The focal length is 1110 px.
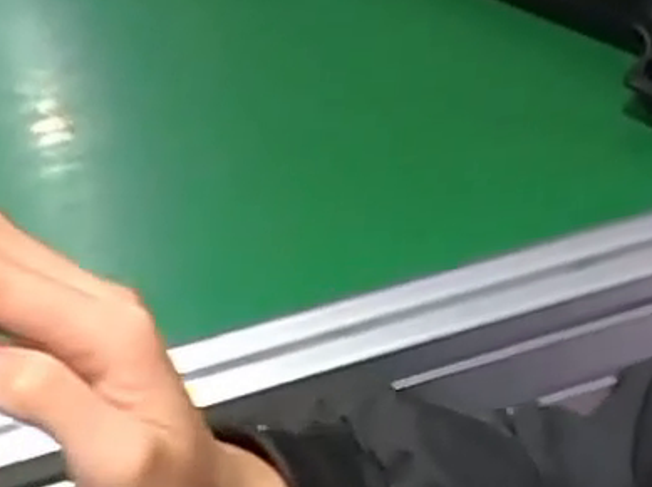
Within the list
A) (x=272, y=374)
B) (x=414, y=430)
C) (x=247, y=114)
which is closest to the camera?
(x=414, y=430)

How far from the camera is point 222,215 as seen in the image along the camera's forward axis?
0.84m

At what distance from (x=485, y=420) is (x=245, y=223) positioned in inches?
16.75

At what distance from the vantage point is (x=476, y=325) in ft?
1.67

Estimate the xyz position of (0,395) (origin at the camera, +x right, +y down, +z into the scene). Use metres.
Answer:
(-0.080, 0.037, 0.273)

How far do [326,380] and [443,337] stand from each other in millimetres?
58

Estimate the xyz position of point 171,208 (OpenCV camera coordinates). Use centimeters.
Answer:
(-11.6, -2.6, 83.9)

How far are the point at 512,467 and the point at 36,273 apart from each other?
0.20 meters

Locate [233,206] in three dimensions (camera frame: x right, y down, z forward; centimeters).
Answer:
(-6.9, -2.7, 83.7)

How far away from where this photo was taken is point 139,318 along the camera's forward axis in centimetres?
29.3

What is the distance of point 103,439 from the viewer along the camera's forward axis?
0.28 m

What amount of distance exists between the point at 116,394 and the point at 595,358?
318 mm

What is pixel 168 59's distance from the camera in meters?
0.79

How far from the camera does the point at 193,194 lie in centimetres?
83.8

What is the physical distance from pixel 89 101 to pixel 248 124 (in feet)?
0.38

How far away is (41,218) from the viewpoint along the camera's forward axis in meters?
0.84

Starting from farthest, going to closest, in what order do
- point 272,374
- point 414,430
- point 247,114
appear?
point 247,114 → point 272,374 → point 414,430

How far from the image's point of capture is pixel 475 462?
0.38m

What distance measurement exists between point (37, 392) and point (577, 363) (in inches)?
13.01

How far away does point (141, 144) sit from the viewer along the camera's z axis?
0.81 meters

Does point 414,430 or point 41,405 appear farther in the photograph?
point 414,430

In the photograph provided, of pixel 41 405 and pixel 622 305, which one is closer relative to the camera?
pixel 41 405

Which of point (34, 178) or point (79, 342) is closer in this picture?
point (79, 342)
